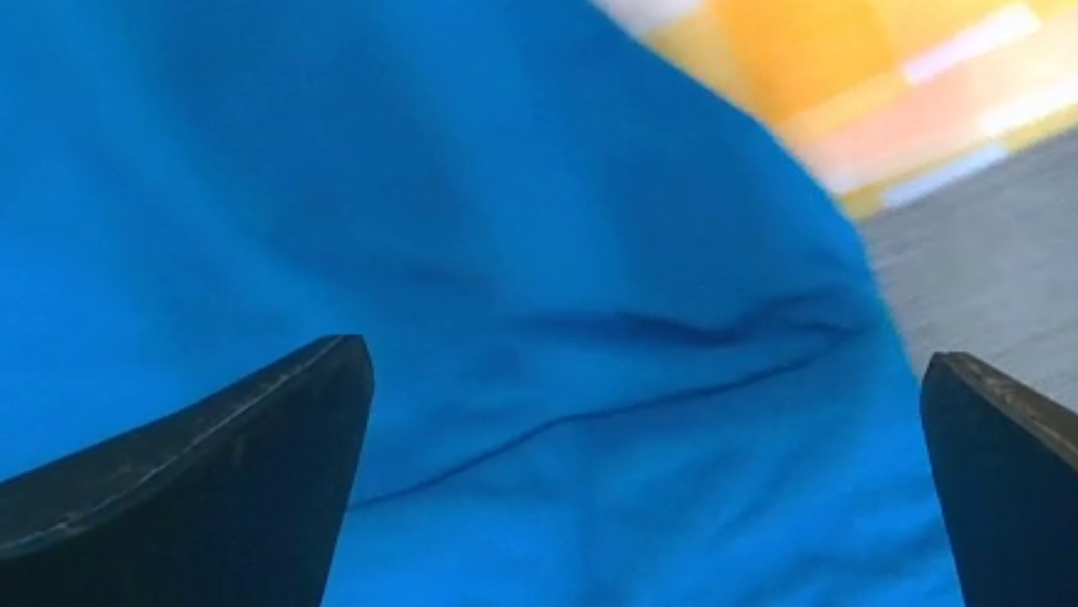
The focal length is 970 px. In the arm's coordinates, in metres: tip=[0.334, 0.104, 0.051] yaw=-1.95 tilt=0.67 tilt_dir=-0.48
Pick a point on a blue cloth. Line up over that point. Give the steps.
Blue cloth: at (226, 87)
Spot straight below the gripper: (630, 317)
Offset right in the image: about -0.068 m
Offset up in the image: about 0.042 m
Image right, in the arm's axes = (cos(yaw), sin(yaw)) = (cos(-1.95), sin(-1.95)) = (-0.370, -0.929)
Image up, in the arm's axes = (-sin(yaw), cos(yaw)) = (0.929, -0.370)
Move = offset right * image right + offset up * image up = -0.068 * (-0.370, -0.929) + 0.042 * (0.929, -0.370) = (0.064, 0.048) m
Target = tip + move = (0.334, 0.104) + (0.064, 0.048) = (0.398, 0.152) m
Distance to move = sqrt(0.064^2 + 0.048^2) = 0.080 m
Lined up before moving (within 0.02 m)? 0.080 >= 0.02, so no
